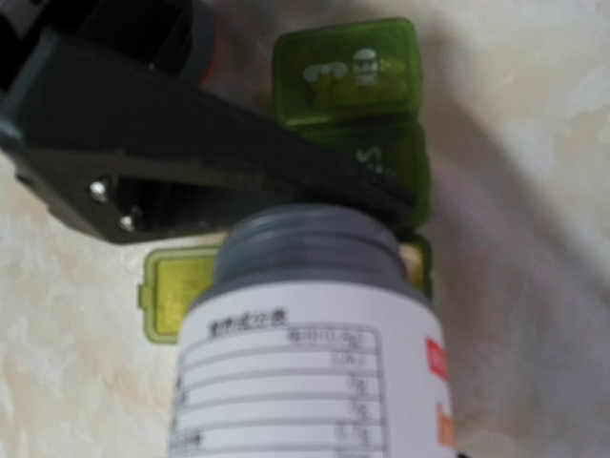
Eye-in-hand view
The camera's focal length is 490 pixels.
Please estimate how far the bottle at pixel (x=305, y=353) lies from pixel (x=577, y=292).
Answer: 3.7 in
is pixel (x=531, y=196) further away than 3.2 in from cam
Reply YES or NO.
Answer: YES
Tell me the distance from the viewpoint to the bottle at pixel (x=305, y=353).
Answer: 2.7 in
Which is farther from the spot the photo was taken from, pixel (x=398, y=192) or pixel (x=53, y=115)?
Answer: pixel (x=398, y=192)
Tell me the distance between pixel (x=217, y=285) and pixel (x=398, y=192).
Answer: 1.6 in
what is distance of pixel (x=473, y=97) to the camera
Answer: 5.5 in
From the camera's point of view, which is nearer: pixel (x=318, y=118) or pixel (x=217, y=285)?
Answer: pixel (x=217, y=285)
